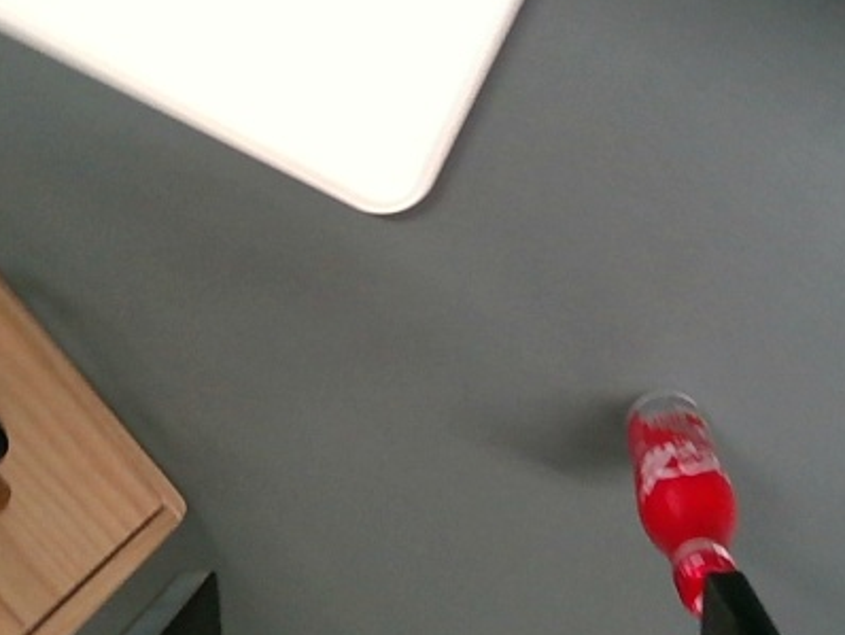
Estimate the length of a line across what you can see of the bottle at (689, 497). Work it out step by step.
Actual span ~ 5.0 cm
Opposite edges: (639, 519), (729, 480)
Span in pixels = sqrt((729 - 639)**2 + (519 - 480)**2) = 98 px
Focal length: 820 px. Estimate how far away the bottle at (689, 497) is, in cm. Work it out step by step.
Depth = focal length * actual span / span in pixels = 820 * 5.0 / 98 = 41.8 cm
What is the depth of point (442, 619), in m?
0.597
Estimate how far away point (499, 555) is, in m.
0.579
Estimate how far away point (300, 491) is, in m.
0.580
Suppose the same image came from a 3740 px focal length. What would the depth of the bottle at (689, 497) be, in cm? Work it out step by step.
Depth = focal length * actual span / span in pixels = 3740 * 5.0 / 98 = 190.8 cm
